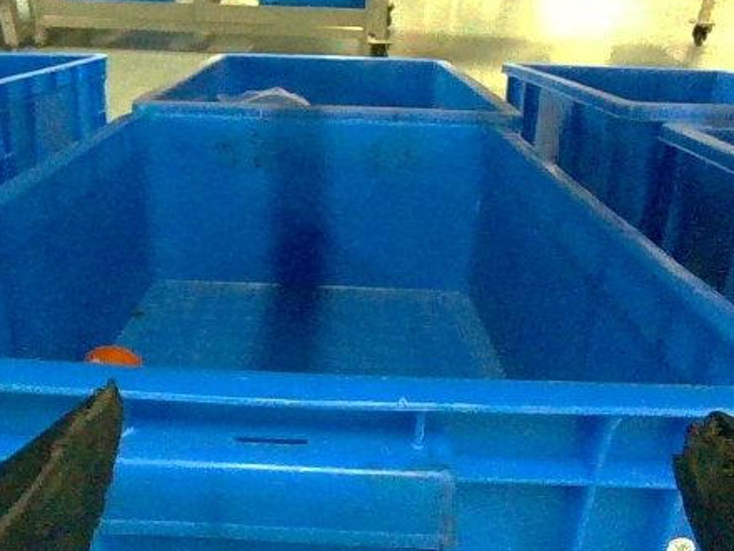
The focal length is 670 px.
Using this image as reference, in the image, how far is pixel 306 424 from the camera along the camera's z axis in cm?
18.6

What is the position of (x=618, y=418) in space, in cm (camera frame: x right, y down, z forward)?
(6.7, 3.8, 18.5)

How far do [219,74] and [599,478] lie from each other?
85.5cm

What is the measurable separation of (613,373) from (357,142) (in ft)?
1.065

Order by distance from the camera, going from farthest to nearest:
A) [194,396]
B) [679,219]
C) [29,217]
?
[679,219] → [29,217] → [194,396]

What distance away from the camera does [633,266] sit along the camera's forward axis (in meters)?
0.302

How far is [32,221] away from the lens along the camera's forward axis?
35.4 cm

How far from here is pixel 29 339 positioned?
0.353 m

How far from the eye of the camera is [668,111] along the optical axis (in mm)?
603

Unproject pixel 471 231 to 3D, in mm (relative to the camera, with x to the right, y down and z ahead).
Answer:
(91, -39, 600)

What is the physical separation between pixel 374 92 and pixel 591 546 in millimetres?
871

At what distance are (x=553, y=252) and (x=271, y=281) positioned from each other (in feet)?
0.949

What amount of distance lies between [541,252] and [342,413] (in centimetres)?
26.9

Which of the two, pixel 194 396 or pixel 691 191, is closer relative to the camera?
pixel 194 396

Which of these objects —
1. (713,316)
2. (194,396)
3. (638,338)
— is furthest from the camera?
(638,338)

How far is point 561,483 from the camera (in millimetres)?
194

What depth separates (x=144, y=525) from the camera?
0.615 ft

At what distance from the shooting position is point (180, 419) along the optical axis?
0.184 meters

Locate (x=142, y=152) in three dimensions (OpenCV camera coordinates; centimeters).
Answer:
(-19.0, -10.4, 55.3)

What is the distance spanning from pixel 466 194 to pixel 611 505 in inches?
16.01

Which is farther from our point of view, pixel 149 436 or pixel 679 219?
pixel 679 219

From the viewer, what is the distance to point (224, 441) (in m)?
0.184

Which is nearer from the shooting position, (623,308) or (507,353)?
(623,308)
